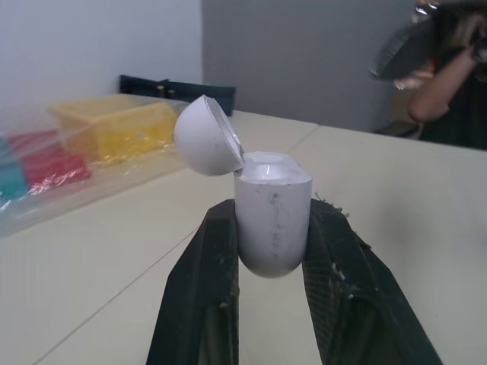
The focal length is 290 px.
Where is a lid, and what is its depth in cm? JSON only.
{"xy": [207, 142], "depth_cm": 7.2}
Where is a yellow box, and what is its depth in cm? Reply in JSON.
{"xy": [112, 128], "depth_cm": 44.8}
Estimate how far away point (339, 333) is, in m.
0.06
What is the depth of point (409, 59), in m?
0.17
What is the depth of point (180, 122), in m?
0.07
